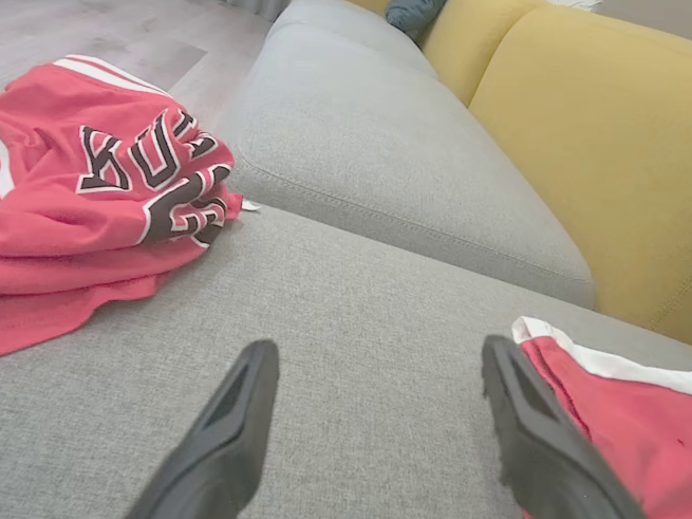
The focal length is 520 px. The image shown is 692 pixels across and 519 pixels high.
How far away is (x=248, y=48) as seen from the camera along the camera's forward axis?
264.2cm

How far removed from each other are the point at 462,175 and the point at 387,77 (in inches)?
20.43

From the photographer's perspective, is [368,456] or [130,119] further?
[130,119]

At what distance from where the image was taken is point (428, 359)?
12.30 inches

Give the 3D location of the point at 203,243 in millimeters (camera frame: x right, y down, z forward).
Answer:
(-85, -9, 316)

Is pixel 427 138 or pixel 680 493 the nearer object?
pixel 680 493

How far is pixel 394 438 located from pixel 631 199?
685 mm

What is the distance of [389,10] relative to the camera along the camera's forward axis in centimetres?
238.8

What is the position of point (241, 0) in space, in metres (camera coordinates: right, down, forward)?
(-0.670, -1.672, 3.528)

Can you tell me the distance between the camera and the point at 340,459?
0.750 ft

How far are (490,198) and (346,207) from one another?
0.777 feet

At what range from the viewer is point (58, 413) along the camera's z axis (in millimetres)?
205

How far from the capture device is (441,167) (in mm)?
742

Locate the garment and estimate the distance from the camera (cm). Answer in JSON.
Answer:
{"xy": [18, 223], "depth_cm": 23.9}

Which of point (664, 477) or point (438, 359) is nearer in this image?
point (664, 477)

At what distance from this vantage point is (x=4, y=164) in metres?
0.30

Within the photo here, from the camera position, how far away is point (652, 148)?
0.77 m

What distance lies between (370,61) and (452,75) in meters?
0.65
